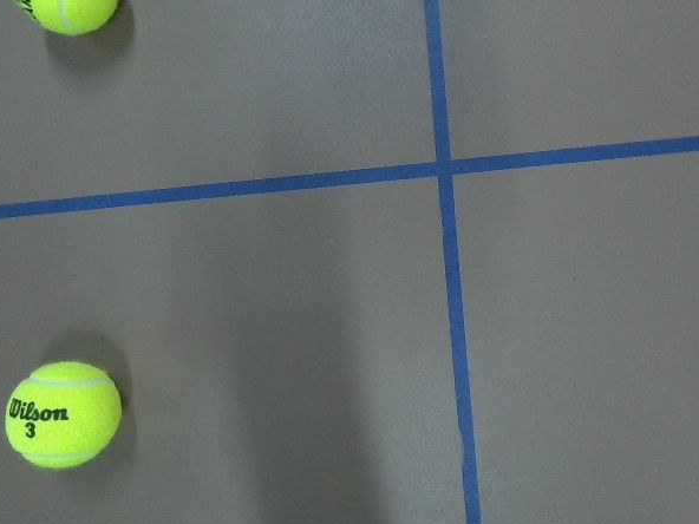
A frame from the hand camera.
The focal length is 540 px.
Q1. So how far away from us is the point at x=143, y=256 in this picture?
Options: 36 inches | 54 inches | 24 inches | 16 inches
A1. 16 inches

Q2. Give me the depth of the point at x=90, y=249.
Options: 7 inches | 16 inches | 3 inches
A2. 16 inches

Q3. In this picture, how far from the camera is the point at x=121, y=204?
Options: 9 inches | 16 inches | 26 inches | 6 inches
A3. 16 inches

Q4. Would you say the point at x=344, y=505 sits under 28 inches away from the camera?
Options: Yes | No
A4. Yes

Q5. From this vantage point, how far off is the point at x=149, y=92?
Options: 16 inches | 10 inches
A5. 16 inches

